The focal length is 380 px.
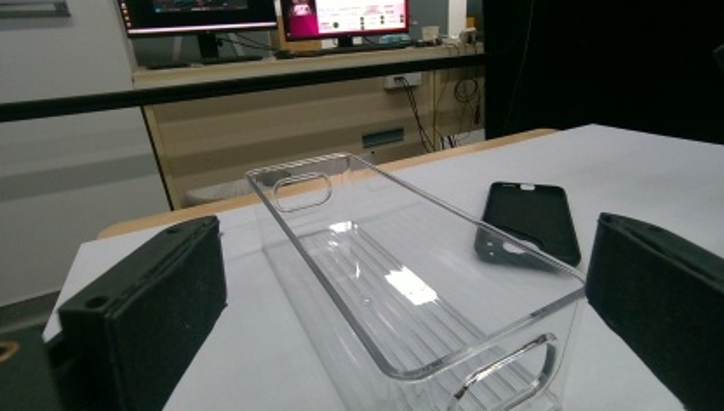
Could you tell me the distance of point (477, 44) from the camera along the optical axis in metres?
1.73

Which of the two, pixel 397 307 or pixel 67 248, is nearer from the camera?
pixel 397 307

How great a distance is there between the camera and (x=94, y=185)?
1240 mm

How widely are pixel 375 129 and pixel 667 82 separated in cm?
101.7

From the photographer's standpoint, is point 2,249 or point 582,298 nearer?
point 582,298

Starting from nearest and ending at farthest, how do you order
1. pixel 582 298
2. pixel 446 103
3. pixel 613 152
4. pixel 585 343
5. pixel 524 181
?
pixel 582 298 → pixel 585 343 → pixel 524 181 → pixel 613 152 → pixel 446 103

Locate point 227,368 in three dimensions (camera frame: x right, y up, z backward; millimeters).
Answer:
(-80, -97, -224)

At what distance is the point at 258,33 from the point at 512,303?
2.03 m

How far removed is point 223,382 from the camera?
215mm

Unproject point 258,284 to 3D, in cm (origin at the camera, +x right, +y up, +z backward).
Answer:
(-8.2, -6.2, -29.8)

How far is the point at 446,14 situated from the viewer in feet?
9.33

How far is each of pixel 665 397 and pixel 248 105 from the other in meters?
1.42

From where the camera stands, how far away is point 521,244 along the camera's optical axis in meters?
0.18

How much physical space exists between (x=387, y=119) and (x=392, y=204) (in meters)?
1.43

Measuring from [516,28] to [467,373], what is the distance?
5.057ft

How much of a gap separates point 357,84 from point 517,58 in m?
0.63

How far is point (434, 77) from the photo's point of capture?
1690mm

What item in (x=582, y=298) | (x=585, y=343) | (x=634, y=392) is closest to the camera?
(x=582, y=298)

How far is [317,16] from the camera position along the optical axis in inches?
68.81

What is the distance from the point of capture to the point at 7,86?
106.6cm

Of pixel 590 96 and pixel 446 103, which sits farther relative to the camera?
pixel 446 103

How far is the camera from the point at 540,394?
0.16 m

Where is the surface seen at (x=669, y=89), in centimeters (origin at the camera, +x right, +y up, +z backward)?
(89.7, 33.8, -108.7)
